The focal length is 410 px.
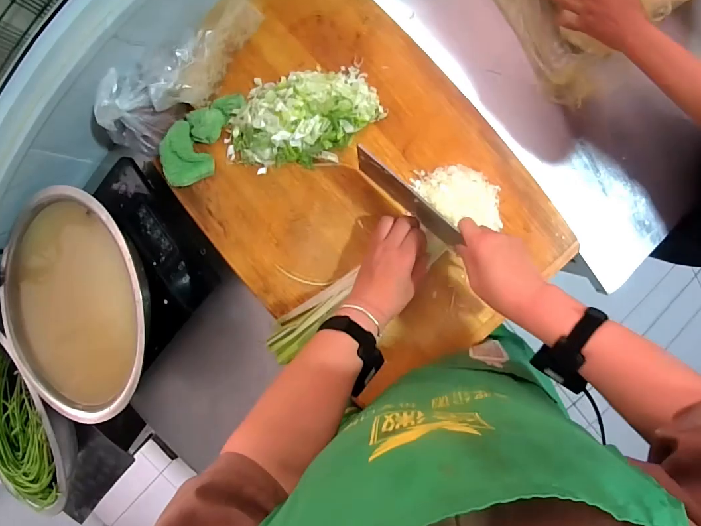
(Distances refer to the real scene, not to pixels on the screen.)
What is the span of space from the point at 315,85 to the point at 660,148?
588mm

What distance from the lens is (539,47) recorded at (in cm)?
54.4

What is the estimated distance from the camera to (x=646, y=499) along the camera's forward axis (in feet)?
0.46

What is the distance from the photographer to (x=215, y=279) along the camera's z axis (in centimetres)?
61.5

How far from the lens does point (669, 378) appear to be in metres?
0.26

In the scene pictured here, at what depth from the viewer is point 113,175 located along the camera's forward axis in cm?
57.8

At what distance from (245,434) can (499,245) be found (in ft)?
1.07

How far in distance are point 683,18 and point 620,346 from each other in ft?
2.88

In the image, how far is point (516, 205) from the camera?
0.56 meters

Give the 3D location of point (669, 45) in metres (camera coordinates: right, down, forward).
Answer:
(0.356, -0.273, 0.323)

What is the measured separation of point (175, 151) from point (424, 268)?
0.42 metres

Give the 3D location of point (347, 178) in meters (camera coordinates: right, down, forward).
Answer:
(-0.007, -0.121, 0.584)

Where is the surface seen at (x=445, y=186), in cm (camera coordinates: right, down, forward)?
(13.0, -10.8, 55.5)

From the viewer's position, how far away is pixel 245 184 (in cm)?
59.8

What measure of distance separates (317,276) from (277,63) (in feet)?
1.10

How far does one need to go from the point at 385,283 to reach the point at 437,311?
0.12m

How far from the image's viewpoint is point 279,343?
605mm

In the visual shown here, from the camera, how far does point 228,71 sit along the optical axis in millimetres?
584
